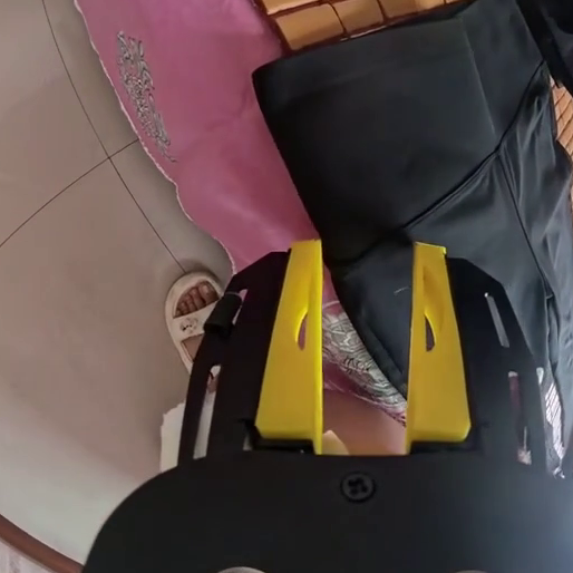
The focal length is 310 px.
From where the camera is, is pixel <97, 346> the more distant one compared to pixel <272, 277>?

yes

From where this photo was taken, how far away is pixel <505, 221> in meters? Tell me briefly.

Pixel <505, 221> sits about 0.209 meters away.

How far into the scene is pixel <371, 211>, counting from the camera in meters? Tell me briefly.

Somewhere near 0.160 meters.

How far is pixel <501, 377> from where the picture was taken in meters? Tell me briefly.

0.064 meters, roughly.

